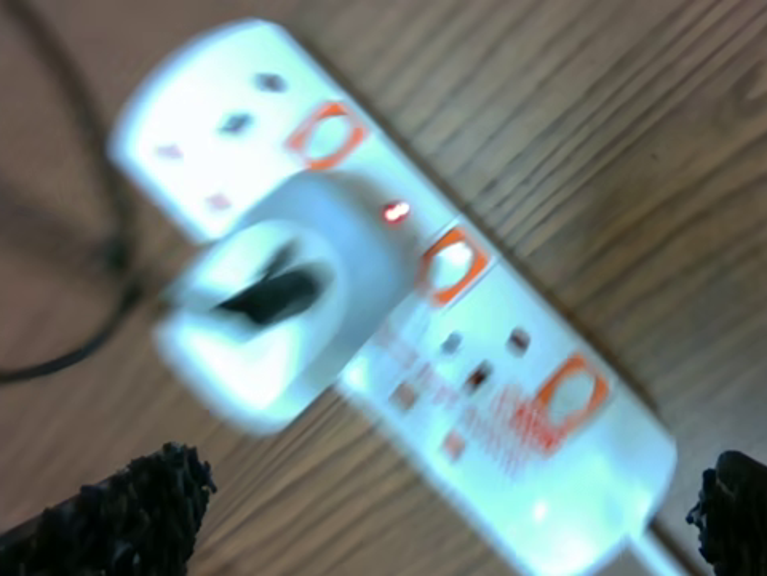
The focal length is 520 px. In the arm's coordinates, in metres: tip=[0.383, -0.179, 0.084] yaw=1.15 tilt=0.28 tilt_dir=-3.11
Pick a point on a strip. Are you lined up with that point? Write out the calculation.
Strip: at (504, 384)
Spot straight below the gripper: (487, 362)
Offset right in the image ≈ 0.006 m
Offset up in the image ≈ -0.007 m
Image right, in the arm's axes = (cos(yaw), sin(yaw)) = (cos(1.15), sin(1.15)) = (0.408, 0.913)
Image up, in the arm's axes = (-sin(yaw), cos(yaw)) = (-0.913, 0.408)
Move = offset right × image right + offset up × image up = 0.006 × (0.408, 0.913) + (-0.007) × (-0.913, 0.408) = (0.009, 0.003) m
New position = tip + move = (0.383, -0.179) + (0.009, 0.003) = (0.392, -0.176) m
Length of the move = √(0.009² + 0.003²) = 0.009 m
Lined up (within 0.02 m)? 0.009 < 0.02, so yes
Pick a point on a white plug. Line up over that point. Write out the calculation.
White plug: at (266, 327)
Spot straight below the gripper: (487, 362)
Offset right in the image ≈ -0.049 m
Offset up in the image ≈ 0.020 m
Image right, in the arm's axes = (cos(yaw), sin(yaw)) = (cos(1.15), sin(1.15)) = (0.408, 0.913)
Image up, in the arm's axes = (-sin(yaw), cos(yaw)) = (-0.913, 0.408)
Move = offset right × image right + offset up × image up = -0.049 × (0.408, 0.913) + 0.020 × (-0.913, 0.408) = (-0.038, -0.037) m
New position = tip + move = (0.383, -0.179) + (-0.038, -0.037) = (0.345, -0.216) m
Length of the move = √((-0.038)² + (-0.037)²) = 0.053 m
Lined up to begin with (within 0.02 m)? 0.053 ≥ 0.02, so no
